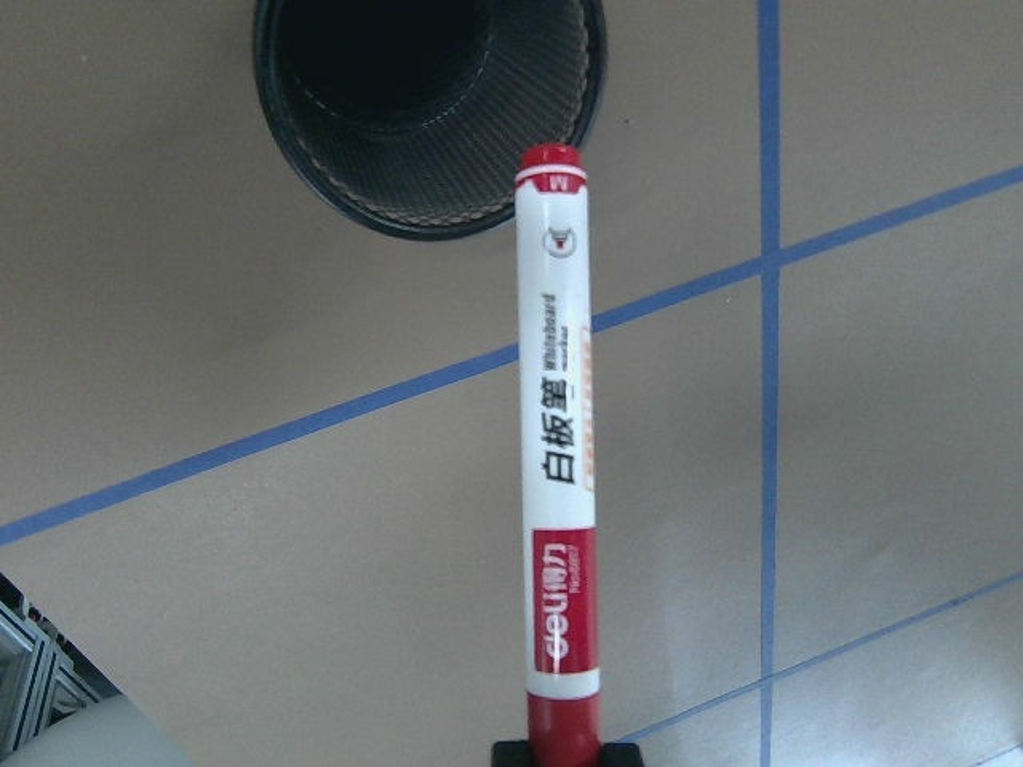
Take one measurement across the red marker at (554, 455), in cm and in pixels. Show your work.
Physical span ≈ 1.4 cm
Edge pixels: (521, 456), (593, 454)
Span in pixels = √((593 - 521)² + (456 - 454)²) = 72 px
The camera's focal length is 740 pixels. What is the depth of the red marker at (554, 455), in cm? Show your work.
Depth = focal length · physical span / span in pixels = 740 · 1.4 / 72 = 14.4 cm
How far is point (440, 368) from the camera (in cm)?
36.8
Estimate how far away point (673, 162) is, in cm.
33.8
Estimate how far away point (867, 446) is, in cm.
48.7
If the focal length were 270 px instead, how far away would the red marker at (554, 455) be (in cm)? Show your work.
Depth = focal length · physical span / span in pixels = 270 · 1.4 / 72 = 5.2 cm
